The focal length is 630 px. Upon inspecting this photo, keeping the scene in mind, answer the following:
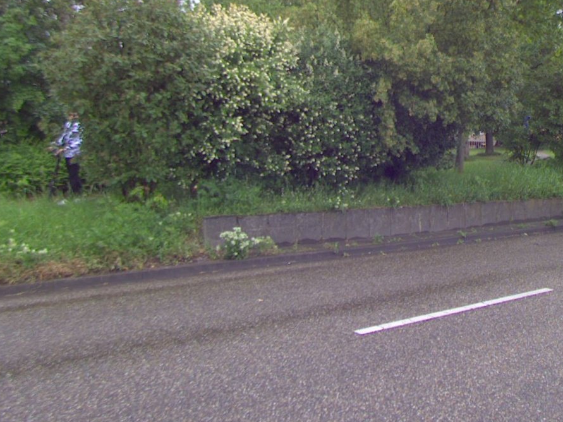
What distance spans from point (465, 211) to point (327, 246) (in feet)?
12.0

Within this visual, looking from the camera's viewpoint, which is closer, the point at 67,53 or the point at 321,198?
the point at 67,53

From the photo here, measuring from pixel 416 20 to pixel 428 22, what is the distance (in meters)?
0.22

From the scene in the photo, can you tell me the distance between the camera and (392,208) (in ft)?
35.9

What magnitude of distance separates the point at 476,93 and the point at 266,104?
13.2ft

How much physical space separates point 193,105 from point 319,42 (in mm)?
2765

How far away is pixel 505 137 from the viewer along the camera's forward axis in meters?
16.4

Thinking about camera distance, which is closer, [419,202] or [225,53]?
[225,53]

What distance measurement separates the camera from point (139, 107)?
29.6 feet

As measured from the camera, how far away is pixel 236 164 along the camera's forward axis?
1043cm

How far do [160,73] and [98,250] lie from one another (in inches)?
104

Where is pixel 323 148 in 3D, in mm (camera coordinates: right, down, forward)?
(724, -1019, 10569)

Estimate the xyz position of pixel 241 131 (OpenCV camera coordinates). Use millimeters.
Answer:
(-588, -1159, 9585)

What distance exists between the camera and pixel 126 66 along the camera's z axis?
31.4 ft

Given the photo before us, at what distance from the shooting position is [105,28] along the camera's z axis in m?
8.70

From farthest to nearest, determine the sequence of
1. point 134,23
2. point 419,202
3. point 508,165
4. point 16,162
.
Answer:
point 16,162 > point 508,165 > point 419,202 > point 134,23

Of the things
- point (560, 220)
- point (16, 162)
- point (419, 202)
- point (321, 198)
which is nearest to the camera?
point (321, 198)

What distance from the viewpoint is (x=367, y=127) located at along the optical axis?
10725 mm

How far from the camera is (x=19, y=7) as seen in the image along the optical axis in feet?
54.4

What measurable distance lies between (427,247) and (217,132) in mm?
3877

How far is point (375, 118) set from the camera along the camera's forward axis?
35.3 feet

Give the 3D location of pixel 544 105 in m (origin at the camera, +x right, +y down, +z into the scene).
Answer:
(7.00, -2.66, 15.75)

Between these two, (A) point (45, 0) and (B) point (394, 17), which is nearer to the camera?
(B) point (394, 17)
